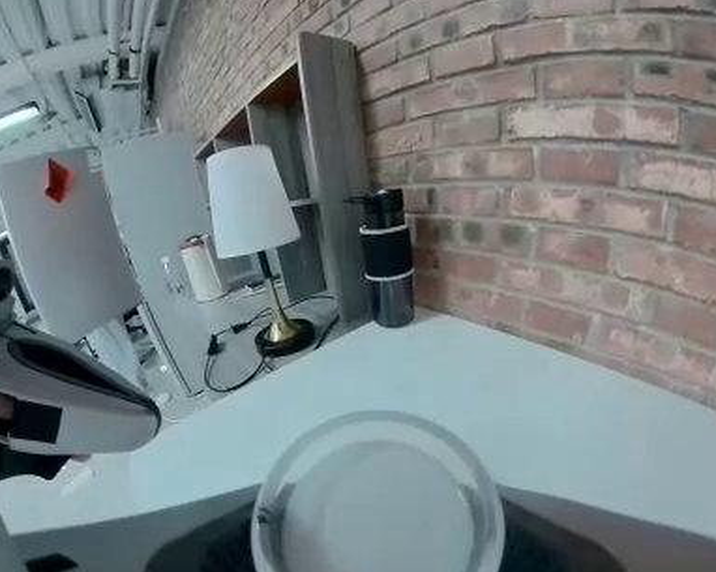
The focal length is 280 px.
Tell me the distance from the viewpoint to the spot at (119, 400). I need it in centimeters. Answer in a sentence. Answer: It's about 11 cm away.
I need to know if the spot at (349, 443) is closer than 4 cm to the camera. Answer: no
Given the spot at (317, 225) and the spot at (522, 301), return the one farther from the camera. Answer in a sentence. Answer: The spot at (317, 225) is the farther one.
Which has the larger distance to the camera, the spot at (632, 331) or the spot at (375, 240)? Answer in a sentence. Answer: The spot at (375, 240) is the more distant one.
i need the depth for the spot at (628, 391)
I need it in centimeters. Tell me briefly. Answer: Estimated at 28 cm.
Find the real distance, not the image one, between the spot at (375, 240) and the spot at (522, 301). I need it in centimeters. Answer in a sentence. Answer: My estimate is 26 cm.
